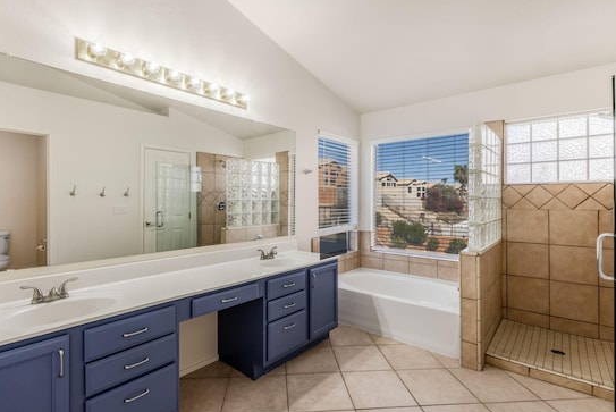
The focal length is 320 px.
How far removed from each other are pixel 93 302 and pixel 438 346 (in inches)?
101

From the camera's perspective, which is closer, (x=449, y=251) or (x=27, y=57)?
(x=27, y=57)

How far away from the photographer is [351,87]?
3.58 m

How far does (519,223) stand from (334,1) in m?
2.64

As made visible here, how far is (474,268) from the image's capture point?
2.47 metres

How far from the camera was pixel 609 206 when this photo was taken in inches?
110

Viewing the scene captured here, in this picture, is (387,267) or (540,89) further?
(387,267)

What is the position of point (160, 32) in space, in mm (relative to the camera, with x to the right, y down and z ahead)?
(-1012, -1191, 2188)

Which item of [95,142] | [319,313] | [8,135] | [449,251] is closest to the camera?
[8,135]

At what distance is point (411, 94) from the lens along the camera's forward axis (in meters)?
3.54

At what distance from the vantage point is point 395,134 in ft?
12.7

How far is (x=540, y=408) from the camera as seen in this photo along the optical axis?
6.71 feet

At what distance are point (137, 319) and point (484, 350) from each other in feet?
8.29

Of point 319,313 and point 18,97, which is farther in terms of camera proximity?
point 319,313

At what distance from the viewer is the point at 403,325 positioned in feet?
9.68

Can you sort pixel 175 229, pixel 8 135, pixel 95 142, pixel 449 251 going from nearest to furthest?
pixel 8 135 → pixel 95 142 → pixel 175 229 → pixel 449 251

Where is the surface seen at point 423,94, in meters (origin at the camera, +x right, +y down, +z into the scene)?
(1.26, -1.21, 3.51)

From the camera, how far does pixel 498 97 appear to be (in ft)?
10.5

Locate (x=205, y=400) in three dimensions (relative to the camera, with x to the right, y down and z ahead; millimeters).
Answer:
(-674, 1279, 2122)

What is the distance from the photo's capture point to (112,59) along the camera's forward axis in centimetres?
196

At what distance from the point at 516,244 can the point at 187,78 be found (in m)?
3.33

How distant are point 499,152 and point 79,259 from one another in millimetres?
3559

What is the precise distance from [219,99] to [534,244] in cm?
318
